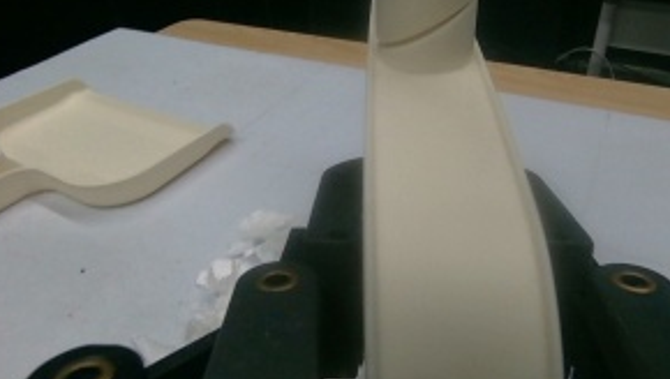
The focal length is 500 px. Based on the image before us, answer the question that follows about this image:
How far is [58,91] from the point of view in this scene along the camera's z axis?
433mm

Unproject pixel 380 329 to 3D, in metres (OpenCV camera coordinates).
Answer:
(0.006, 0.019, 0.068)

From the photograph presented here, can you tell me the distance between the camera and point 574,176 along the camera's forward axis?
0.29 m

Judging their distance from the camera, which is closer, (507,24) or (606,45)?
(606,45)

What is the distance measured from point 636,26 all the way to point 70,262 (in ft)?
5.31

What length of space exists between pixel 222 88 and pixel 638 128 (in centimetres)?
32.6

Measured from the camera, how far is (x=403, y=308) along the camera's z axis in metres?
0.07

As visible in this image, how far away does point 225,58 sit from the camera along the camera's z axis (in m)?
0.49

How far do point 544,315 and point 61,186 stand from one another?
12.57 inches

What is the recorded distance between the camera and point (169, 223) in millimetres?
299

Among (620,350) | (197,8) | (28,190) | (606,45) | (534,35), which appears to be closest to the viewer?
(620,350)

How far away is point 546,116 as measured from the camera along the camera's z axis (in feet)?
1.15

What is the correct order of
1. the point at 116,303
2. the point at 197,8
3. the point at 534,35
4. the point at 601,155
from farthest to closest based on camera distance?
the point at 534,35 > the point at 197,8 > the point at 601,155 > the point at 116,303

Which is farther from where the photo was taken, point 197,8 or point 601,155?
point 197,8

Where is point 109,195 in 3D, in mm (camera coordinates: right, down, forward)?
(-131, 3, 308)

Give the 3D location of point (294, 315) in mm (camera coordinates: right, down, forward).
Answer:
(-5, 16, 66)

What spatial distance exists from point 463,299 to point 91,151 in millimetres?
361

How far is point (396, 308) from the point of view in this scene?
6.9 centimetres

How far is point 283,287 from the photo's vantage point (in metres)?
0.07

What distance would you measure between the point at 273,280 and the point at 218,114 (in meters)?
0.34

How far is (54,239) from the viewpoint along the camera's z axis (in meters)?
0.30

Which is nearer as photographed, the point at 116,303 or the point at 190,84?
the point at 116,303

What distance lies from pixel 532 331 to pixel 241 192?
0.26m
